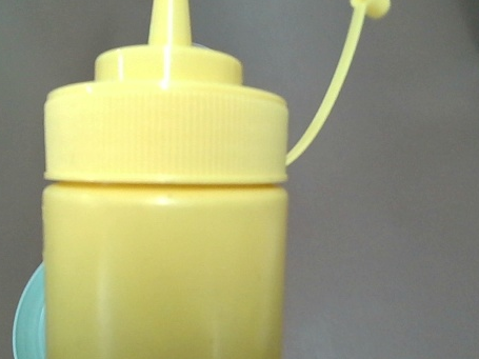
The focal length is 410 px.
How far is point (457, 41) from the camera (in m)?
0.539
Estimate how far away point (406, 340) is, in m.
0.382
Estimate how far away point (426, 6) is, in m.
0.578
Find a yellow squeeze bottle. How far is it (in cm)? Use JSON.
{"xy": [165, 203], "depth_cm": 7.9}
